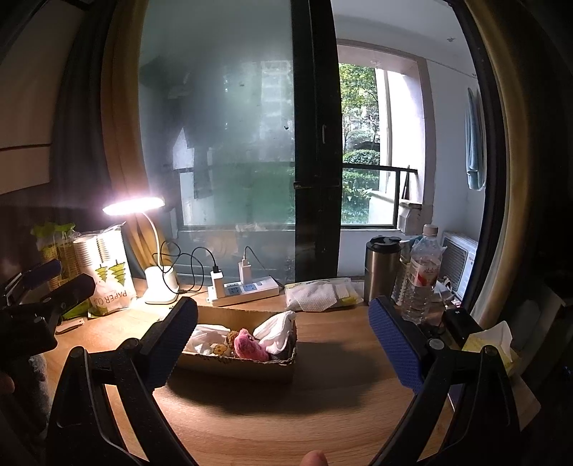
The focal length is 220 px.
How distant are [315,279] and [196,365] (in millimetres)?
489

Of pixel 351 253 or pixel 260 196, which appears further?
pixel 351 253

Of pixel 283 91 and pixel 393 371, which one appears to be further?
pixel 283 91

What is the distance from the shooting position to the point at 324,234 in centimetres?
66.9

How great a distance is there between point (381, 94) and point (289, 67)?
92.91 inches

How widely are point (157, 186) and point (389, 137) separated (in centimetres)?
267.5

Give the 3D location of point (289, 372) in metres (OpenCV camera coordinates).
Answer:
(0.009, 0.215, 0.295)

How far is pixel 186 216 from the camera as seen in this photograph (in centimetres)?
69.1

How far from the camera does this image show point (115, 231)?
0.444 metres

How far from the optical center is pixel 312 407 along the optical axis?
0.855ft

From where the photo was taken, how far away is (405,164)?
2156 mm

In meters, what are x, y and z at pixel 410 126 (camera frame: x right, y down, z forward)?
(1.402, -1.185, 1.921)

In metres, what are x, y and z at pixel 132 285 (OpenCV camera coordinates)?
(-0.420, 0.142, 0.501)

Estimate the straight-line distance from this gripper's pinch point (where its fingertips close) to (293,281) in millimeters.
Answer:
660

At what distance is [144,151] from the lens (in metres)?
0.602

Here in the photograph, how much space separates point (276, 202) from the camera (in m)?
0.693

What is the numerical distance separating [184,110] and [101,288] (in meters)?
0.588

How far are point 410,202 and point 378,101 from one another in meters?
1.347

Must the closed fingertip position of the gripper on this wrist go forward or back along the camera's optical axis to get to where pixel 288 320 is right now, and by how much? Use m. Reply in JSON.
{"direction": "forward", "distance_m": 0.214}

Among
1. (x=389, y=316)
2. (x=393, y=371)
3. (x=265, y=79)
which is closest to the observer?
(x=389, y=316)

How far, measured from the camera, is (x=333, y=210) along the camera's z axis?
0.643 metres

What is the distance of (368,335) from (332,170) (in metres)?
0.448

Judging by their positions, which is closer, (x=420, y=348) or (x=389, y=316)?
(x=420, y=348)

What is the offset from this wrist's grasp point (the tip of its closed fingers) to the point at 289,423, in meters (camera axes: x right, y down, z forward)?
(0.009, 0.238, 0.104)

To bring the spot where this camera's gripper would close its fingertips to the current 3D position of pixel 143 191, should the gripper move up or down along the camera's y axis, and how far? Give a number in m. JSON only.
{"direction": "up", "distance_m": 0.156}

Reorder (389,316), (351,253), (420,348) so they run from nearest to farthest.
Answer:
(420,348)
(389,316)
(351,253)

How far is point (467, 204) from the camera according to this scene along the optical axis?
1.832 meters
